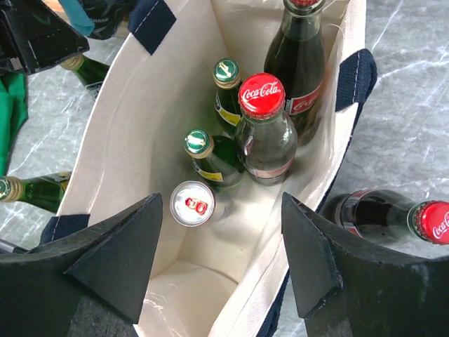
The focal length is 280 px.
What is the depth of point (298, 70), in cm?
24.1
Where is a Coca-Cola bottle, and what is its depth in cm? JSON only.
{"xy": [265, 140], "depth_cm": 21.8}
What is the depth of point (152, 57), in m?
0.24
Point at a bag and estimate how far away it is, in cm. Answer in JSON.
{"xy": [219, 276], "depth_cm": 38.0}
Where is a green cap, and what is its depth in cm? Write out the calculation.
Location: (226, 73)
Edges: (223, 58), (229, 88)
Size in the image = √((229 − 223)² + (88 − 58)²) = 31 px
Real size ≈ 3.0 cm
Depth = focal length × real size / size in the image = 280 × 3.0 / 31 = 27.1 cm
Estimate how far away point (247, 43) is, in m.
0.32
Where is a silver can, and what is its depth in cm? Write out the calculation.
Location: (197, 203)
Edges: (199, 182), (199, 225)
Size in the image = 225 − 182 = 43 px
Real size ≈ 4.8 cm
Depth = focal length × real size / size in the image = 280 × 4.8 / 43 = 31.3 cm
